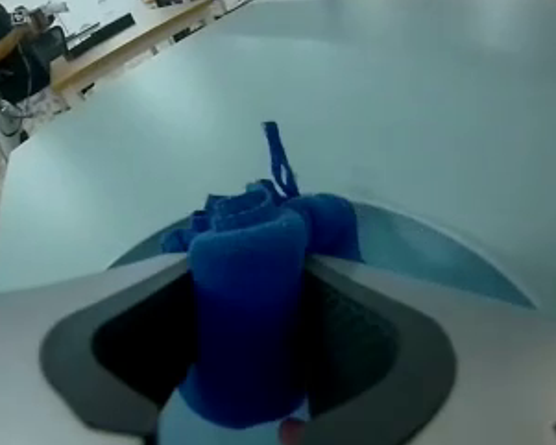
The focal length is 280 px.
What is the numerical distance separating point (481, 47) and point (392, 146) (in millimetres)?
198

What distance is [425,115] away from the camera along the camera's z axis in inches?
8.36

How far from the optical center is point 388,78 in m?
0.254

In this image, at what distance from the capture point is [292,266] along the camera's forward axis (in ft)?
0.313

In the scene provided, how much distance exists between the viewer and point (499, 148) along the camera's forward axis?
0.573 ft

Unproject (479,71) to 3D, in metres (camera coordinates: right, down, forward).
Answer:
(0.210, -0.132, 0.221)

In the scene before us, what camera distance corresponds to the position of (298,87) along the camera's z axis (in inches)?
11.40

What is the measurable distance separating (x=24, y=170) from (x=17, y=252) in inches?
8.37

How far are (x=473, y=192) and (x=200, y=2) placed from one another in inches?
49.69

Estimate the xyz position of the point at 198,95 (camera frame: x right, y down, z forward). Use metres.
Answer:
(-0.111, -0.172, 0.344)

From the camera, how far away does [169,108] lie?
0.345m

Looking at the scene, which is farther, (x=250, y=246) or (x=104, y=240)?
(x=104, y=240)

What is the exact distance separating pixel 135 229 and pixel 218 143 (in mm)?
116

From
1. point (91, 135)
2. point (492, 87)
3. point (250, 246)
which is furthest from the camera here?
point (91, 135)

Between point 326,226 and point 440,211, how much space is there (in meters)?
0.097

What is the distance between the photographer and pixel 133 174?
273mm

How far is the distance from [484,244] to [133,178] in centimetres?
30.0

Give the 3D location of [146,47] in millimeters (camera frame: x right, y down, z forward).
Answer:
(-537, -676, 878)

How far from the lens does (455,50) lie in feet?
0.815

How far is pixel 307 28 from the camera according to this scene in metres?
0.386

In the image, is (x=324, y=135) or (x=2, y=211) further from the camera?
(x=2, y=211)

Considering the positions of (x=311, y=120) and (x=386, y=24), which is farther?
(x=386, y=24)

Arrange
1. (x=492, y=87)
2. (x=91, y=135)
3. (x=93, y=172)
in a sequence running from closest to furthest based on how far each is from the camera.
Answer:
(x=492, y=87)
(x=93, y=172)
(x=91, y=135)
